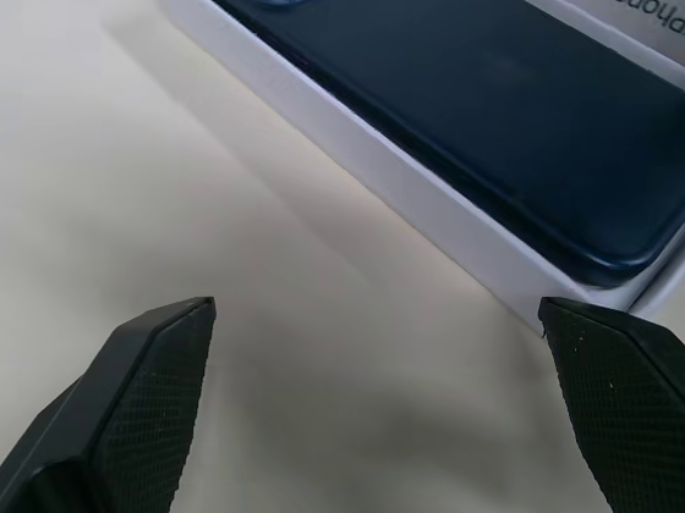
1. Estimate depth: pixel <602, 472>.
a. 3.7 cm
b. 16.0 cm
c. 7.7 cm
c
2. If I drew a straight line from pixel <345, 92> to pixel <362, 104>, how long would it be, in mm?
6 mm.
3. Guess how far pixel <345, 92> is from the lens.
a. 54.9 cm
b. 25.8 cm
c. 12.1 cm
c
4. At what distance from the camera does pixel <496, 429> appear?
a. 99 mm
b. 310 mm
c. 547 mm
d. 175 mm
a
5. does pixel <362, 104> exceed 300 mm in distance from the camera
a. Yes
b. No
b
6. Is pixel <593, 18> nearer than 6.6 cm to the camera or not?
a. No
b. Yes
a
